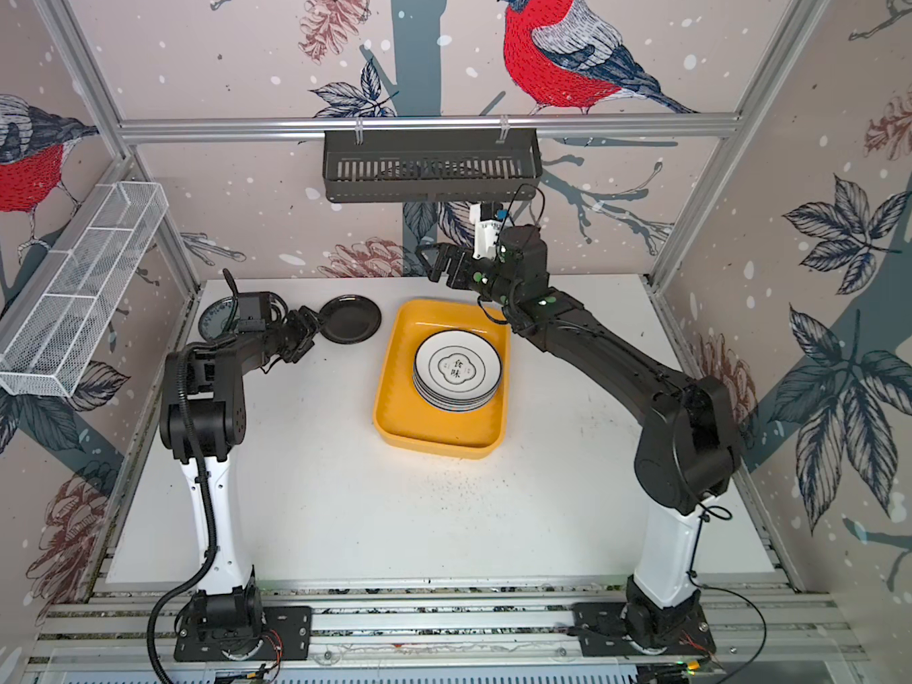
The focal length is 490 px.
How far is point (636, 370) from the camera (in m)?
0.55
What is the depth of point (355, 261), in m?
1.23
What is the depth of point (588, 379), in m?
0.62
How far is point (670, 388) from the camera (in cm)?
52.9
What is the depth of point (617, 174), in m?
1.06
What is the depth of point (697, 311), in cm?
110.6
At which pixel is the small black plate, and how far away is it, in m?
(347, 319), 1.134 m
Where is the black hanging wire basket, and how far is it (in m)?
(361, 165), 0.952 m
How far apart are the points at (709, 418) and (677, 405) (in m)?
0.04
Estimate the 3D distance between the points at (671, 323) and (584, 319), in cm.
69.4
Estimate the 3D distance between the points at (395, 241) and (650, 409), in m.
0.79
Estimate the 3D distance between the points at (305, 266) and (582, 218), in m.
0.68
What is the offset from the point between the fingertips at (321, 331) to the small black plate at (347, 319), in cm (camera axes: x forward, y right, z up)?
4.0, 5.4, 2.7
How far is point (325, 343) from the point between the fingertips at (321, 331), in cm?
2.9
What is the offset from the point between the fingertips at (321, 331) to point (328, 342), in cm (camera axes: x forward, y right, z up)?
0.3, 1.6, -2.6
